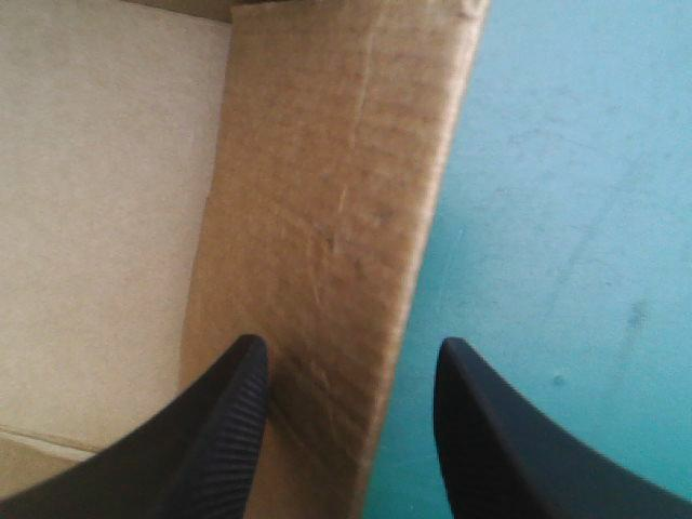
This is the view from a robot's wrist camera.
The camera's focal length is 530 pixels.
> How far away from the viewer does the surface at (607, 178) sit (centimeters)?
19.4
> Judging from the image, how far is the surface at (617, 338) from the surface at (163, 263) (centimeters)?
17.0
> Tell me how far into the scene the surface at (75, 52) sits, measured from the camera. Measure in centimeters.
18.0
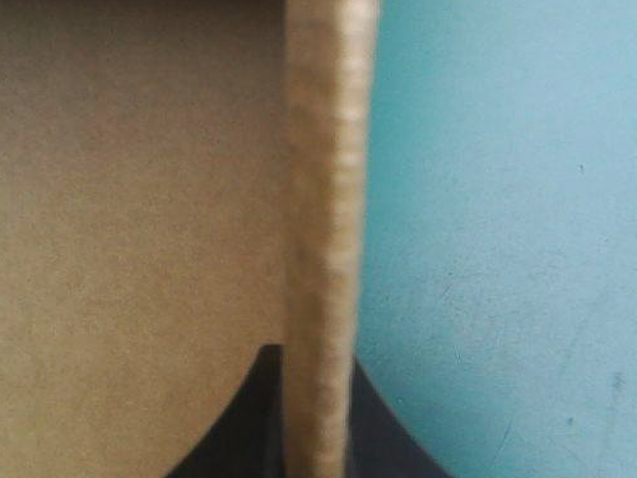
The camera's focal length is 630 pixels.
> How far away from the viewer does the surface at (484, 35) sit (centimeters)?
49.9
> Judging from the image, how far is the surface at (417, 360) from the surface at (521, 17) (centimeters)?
27.9
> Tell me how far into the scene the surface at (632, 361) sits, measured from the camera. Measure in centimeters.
39.3
